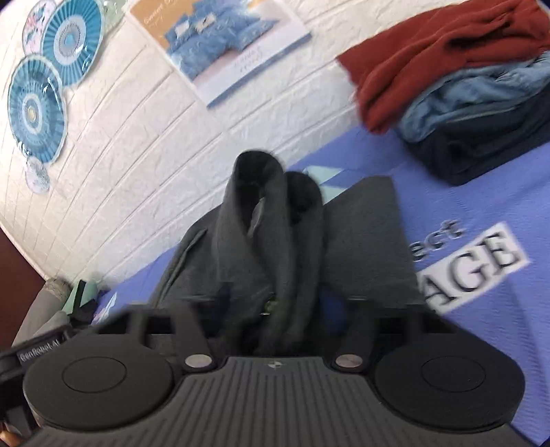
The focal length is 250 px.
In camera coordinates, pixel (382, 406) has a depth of 3.9 centimetres.
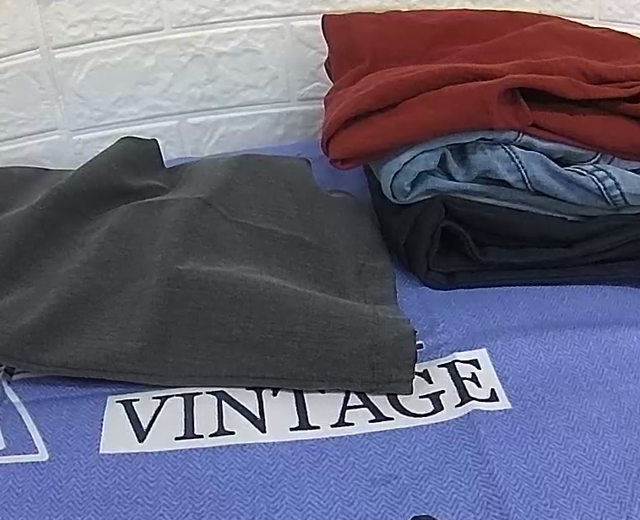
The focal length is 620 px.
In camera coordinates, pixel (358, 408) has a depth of 24.5 centimetres.
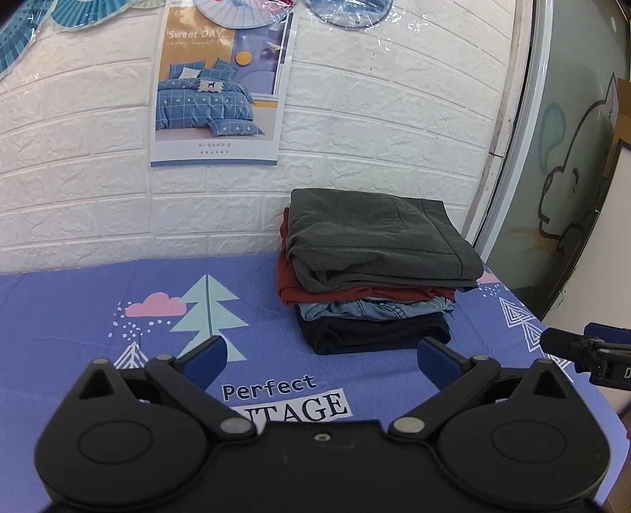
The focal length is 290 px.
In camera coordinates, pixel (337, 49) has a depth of 36.0 centimetres.
